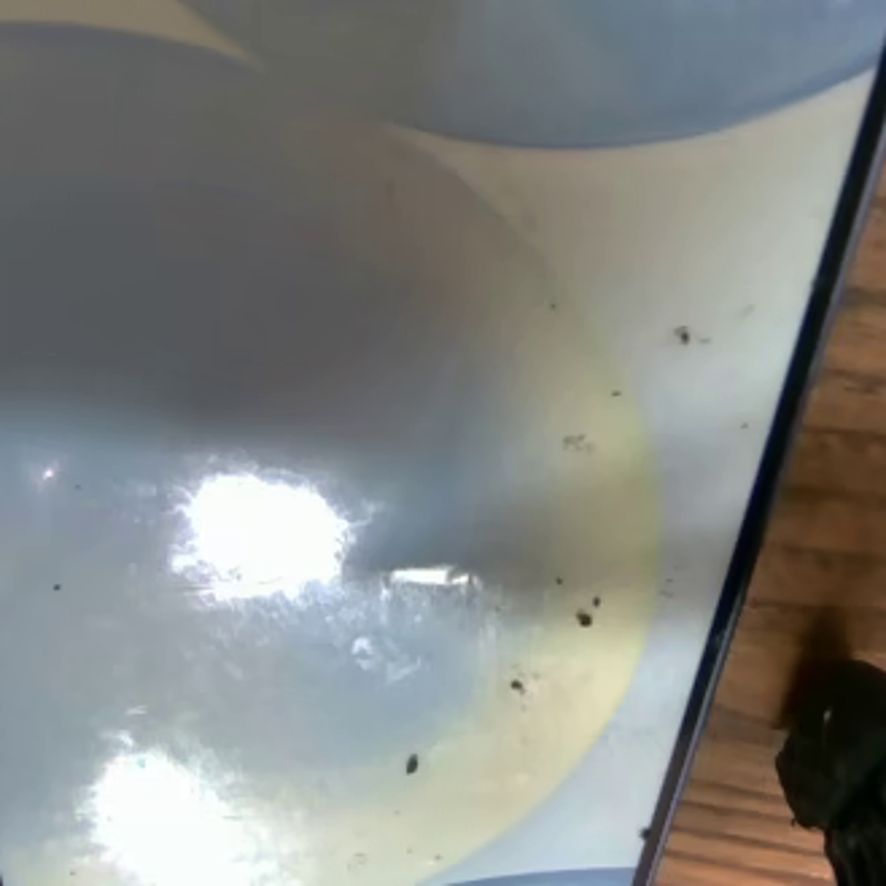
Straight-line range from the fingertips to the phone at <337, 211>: 5.6 centimeters.
